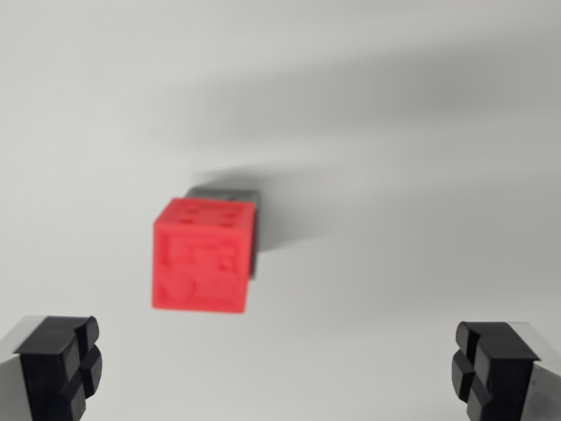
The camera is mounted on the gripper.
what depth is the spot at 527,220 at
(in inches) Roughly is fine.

Around 14 in.

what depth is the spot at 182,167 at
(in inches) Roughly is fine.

Around 14 in.

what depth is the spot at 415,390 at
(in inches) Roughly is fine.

Around 16 in.

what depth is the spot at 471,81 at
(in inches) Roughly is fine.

Around 13 in.

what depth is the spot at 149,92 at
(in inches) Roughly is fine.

Around 13 in.

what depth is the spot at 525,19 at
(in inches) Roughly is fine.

Around 13 in.

